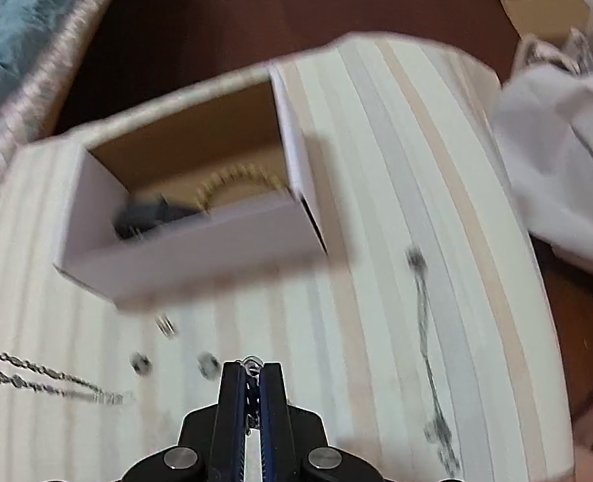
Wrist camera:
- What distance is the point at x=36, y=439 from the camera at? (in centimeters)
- Approximately 27.4 centimeters.
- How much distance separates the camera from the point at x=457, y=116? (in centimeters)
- That's 31.6 centimeters.
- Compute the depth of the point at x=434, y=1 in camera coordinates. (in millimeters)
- Around 1123 millimeters.
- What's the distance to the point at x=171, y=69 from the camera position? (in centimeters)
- Close to 127.9 centimeters.
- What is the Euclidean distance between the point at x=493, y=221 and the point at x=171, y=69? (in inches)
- They're about 50.5 inches apart.
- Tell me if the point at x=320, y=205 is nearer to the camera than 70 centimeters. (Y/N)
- Y
